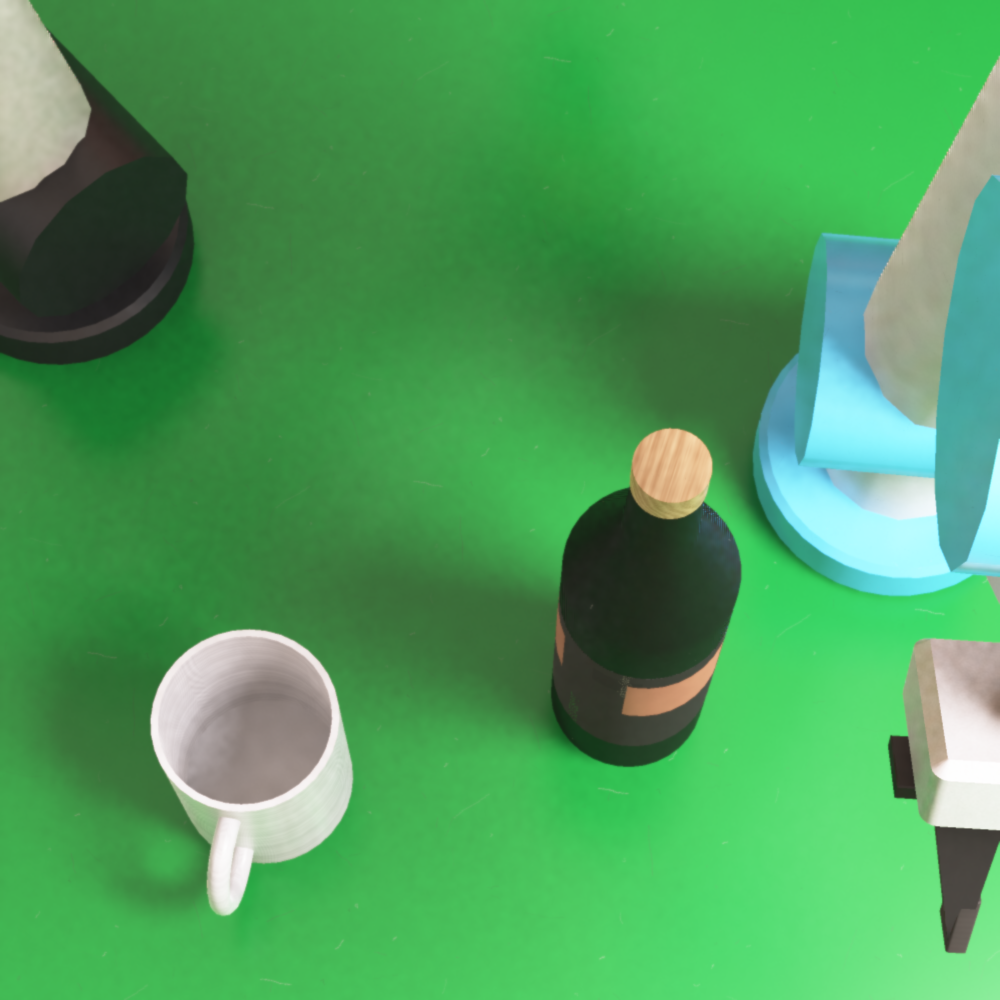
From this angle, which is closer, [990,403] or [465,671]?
[990,403]

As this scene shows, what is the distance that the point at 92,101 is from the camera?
108.9 centimetres

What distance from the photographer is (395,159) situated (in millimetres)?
1232

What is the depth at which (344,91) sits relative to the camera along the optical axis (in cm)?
124.8

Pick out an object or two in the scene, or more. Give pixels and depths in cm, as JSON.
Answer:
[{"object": "mug", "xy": [252, 750], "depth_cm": 110.7}]

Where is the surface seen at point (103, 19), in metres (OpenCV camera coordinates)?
(-0.223, -0.270, 1.264)

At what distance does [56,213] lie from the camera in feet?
3.47

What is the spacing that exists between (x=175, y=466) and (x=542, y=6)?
340mm

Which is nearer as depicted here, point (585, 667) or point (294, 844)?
point (585, 667)

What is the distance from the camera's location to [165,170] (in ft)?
3.61

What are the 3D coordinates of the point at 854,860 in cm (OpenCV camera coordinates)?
(17.2, 17.5, 109.2)

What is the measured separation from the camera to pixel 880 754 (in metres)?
1.11

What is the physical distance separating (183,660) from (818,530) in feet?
1.06

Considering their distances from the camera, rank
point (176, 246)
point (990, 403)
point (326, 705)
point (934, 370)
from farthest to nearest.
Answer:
point (176, 246) → point (326, 705) → point (934, 370) → point (990, 403)

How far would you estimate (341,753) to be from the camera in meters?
1.03

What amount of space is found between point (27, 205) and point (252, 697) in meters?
0.26

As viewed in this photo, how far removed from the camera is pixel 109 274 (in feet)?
3.73

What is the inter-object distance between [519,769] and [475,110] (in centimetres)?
37.5
